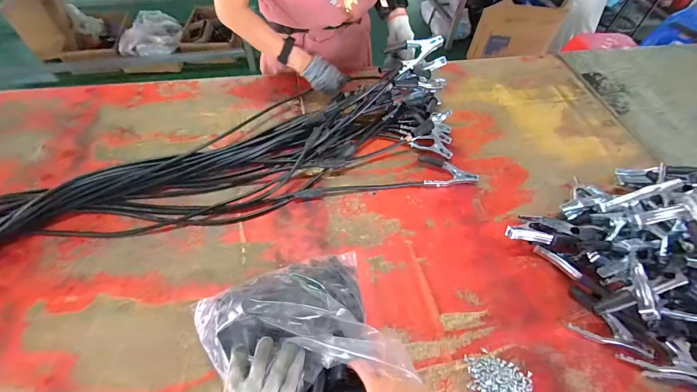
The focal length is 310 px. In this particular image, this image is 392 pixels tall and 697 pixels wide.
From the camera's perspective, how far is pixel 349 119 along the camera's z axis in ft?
2.54

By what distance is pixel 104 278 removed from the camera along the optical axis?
23.40 inches

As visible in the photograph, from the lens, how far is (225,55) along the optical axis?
229.6 cm

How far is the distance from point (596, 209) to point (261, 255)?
707 millimetres

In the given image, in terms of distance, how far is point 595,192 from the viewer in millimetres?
686

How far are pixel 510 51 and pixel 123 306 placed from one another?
8.061 feet

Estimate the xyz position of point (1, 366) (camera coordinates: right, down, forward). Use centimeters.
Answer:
(-56.0, 27.6, 49.9)

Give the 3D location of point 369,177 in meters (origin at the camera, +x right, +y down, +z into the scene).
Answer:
(0.050, -0.045, 0.744)

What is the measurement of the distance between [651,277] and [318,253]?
59.3 centimetres

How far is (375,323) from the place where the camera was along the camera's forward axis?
1.854 feet

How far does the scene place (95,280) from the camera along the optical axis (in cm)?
59.1

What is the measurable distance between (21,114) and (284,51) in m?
0.82

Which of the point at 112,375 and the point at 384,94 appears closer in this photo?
the point at 112,375

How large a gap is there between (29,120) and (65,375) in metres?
0.81

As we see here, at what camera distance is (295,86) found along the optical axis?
945 mm

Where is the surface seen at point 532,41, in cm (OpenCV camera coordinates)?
(119.7, -100.7, 201.4)

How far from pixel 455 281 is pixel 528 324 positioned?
0.469ft

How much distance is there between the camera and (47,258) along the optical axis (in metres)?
0.61

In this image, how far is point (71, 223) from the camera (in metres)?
0.64

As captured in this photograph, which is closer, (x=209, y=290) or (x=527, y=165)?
(x=209, y=290)

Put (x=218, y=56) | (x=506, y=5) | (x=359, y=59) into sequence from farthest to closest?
(x=218, y=56) > (x=506, y=5) > (x=359, y=59)

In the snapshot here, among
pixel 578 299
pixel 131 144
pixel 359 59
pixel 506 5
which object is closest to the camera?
pixel 578 299

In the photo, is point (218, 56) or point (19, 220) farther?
point (218, 56)
